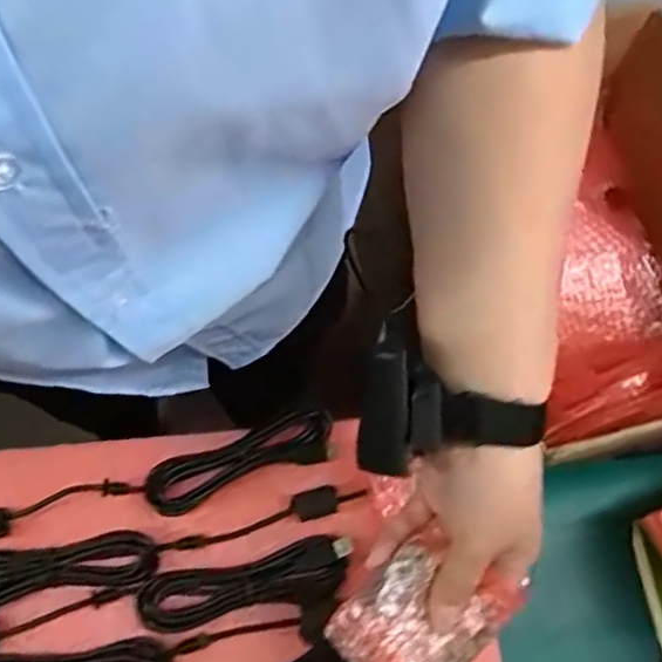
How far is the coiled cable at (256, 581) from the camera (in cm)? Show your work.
Opposite edges: (137, 612), (349, 561)
Physical size ≈ 15.2 cm
Size in the image = sqrt((349 - 137)^2 + (612 - 561)^2) = 218 px
Focal length ≈ 690 px
Depth = focal length * physical size / size in the image = 690 * 15.2 / 218 = 48.1 cm
